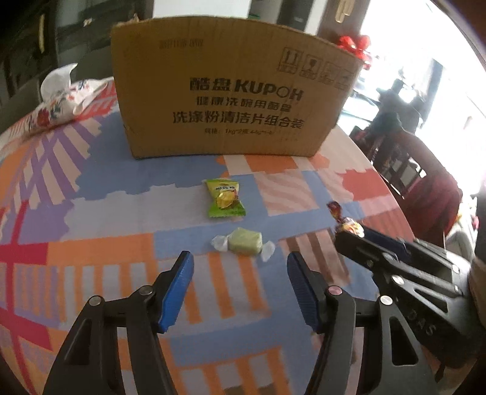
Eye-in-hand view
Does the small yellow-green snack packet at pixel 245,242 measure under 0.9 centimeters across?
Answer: no
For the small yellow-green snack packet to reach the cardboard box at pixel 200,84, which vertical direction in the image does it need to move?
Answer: up
